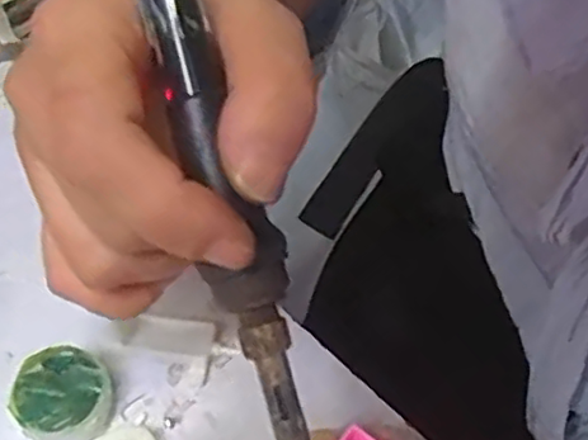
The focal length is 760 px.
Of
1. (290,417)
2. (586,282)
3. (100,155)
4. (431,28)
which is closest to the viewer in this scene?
(100,155)

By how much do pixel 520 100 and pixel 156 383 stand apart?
0.163 meters

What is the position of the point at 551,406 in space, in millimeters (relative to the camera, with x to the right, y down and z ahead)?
(97, 71, 287)

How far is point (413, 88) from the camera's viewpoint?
0.433 meters

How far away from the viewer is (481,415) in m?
0.381

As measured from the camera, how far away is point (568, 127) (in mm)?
239

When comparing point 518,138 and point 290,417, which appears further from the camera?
point 518,138

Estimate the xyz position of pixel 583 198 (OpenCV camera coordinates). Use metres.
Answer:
(0.081, -0.006, 0.213)

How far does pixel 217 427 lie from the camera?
273 millimetres

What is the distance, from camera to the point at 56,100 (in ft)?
0.558

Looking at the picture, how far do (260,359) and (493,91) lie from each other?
0.132 m

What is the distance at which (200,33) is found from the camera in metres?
0.189

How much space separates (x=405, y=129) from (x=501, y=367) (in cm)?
13.4

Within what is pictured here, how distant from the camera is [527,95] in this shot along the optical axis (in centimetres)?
25.0

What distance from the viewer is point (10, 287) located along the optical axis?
310mm

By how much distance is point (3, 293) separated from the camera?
309 millimetres

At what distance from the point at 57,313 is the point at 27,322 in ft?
0.039

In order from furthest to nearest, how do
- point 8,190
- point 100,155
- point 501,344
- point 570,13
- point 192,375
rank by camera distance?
point 501,344, point 8,190, point 192,375, point 570,13, point 100,155

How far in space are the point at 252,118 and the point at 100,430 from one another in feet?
0.478

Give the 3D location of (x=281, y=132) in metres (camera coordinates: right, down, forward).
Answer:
(-0.003, -0.021, 0.181)

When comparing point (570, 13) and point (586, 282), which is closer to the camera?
point (570, 13)

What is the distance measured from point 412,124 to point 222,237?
0.857ft

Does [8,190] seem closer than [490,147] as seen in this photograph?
No
